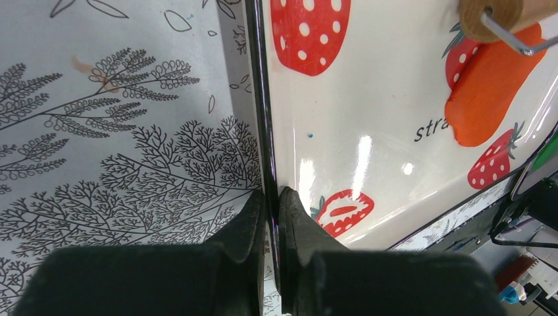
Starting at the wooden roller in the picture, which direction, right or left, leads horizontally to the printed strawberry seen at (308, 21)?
left
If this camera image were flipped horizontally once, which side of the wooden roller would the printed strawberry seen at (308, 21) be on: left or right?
right
